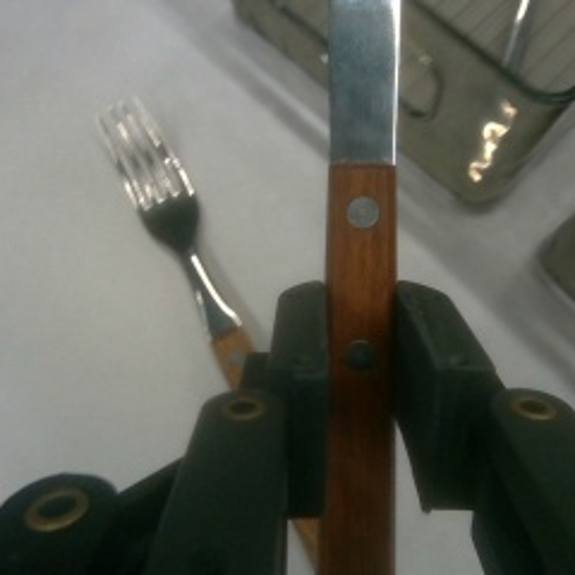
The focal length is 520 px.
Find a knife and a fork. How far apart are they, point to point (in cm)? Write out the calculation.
Knife: at (358, 523), depth ~ 8.6 cm
Fork: at (156, 183), depth ~ 21.9 cm
Gap across the image ~ 11.0 cm
Depth gap = 21.9 - 8.6 = 13.3 cm
Distance = sqrt(gap across the image**2 + depth gap**2) = sqrt(11.0**2 + 13.3**2) = 17.3 cm
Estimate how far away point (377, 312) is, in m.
0.088
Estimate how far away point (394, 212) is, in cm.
8.9
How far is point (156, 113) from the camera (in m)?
0.227
